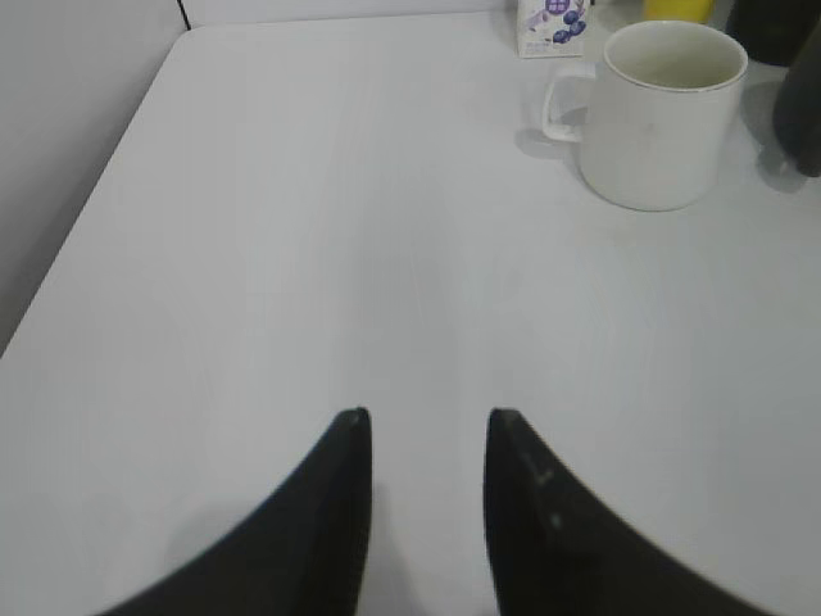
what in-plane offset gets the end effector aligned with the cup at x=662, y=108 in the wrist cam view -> right by 13.8 centimetres / up by 3.8 centimetres
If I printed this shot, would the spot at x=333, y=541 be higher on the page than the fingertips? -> no
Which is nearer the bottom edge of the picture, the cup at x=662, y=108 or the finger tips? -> the finger tips
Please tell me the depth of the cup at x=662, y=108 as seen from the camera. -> 35.9 centimetres
